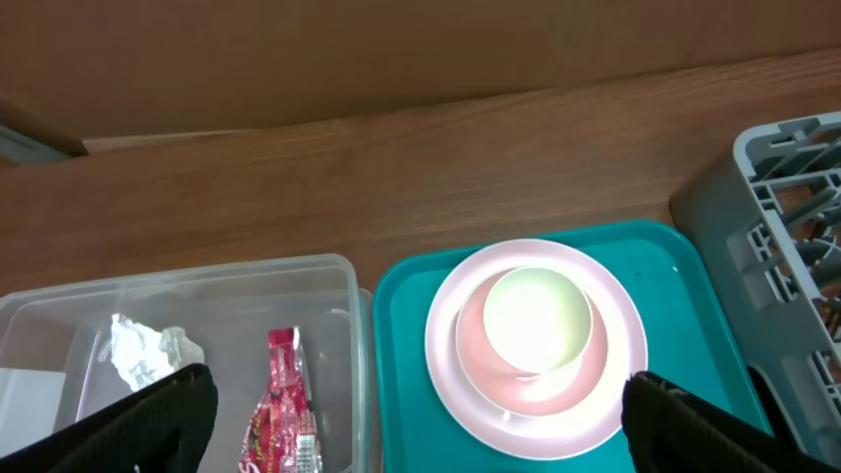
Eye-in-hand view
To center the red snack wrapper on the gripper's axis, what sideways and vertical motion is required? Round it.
left 12 centimeters and down 24 centimeters
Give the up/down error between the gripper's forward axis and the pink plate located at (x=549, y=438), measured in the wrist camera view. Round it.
down 22 centimeters
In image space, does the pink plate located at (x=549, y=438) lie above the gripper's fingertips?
no
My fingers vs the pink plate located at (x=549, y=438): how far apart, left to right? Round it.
right 10 centimeters
